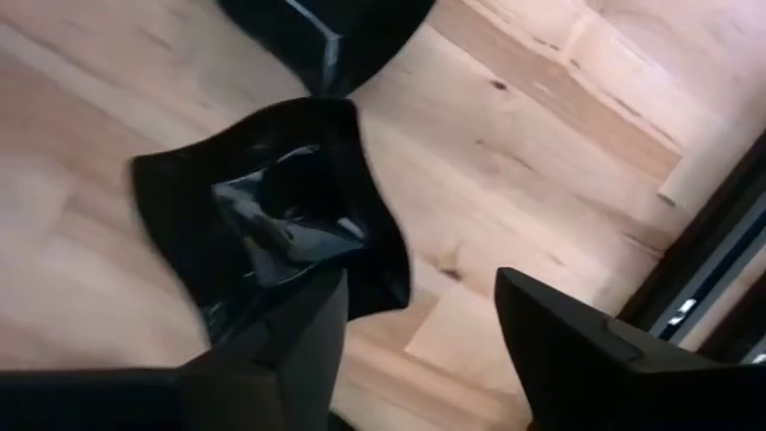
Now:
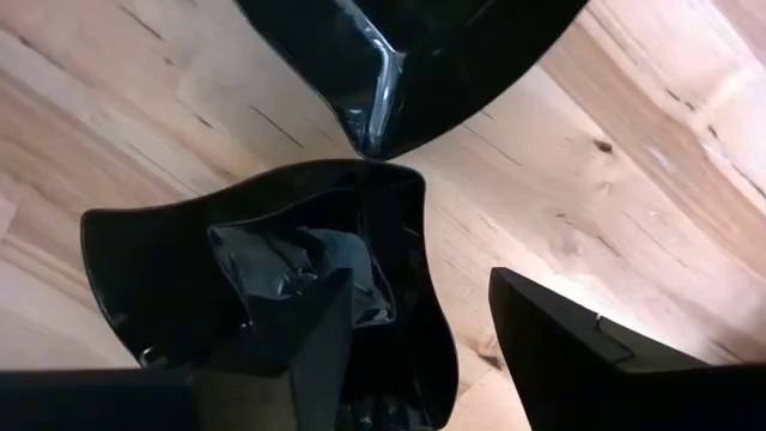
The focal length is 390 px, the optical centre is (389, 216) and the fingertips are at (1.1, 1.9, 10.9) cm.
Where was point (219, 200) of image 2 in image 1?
[218, 146]
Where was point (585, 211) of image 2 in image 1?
[498, 137]
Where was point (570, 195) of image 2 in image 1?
[483, 126]
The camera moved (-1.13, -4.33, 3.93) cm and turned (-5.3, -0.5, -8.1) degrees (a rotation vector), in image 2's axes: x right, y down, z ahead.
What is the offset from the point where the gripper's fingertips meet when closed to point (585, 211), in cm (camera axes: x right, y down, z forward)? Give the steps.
Match in image 1: (498, 137)
Lens distortion: small
Corrected for the turn = (498, 137) rotated by (5.3, 0.5, 8.1) degrees = (517, 115)
Parallax in y = 115 − 211 = -96 px
Pixels from centre = 115 − 216 = -101 px
Depth = (focal length × move down − pixels from centre × move ahead) / parallax = (390 × (-4.33) − (-101) × 3.93) / (-96) = (-1688.7 − (-396.93)) / (-96) = -1291.77 / (-96) = 13.5 cm
Right of the camera = (x − centre x) × depth / focal length = (585 − 389) × 13.5 / 390 = 6.8 cm
Down from the camera = (y − centre y) × depth / focal length = (211 − 216) × 13.5 / 390 = -0.2 cm
From the fingertips = (right, down, depth) − fingertips = (6.8, -0.2, 13.5) − (1.1, 1.9, 10.9) = (5.7, -2.1, 2.6) cm
Between the fingers? no
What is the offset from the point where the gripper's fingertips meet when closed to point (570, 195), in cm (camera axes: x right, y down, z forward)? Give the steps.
Match in image 1: (483, 126)
Lens distortion: small
Corrected for the turn = (483, 126) rotated by (5.3, 0.5, 8.1) degrees = (504, 102)
Parallax in y = 102 − 195 = -93 px
Pixels from centre = 102 − 216 = -114 px
Depth = (focal length × move down − pixels from centre × move ahead) / parallax = (390 × (-4.33) − (-114) × 3.93) / (-93) = (-1688.7 − (-448.02)) / (-93) = -1240.68 / (-93) = 13.3 cm
Right of the camera = (x − centre x) × depth / focal length = (570 − 389) × 13.3 / 390 = 6.2 cm
Down from the camera = (y − centre y) × depth / focal length = (195 − 216) × 13.3 / 390 = -0.7 cm
From the fingertips = (right, down, depth) − fingertips = (6.2, -0.7, 13.3) − (1.1, 1.9, 10.9) = (5.1, -2.6, 2.4) cm
Between the fingers? no
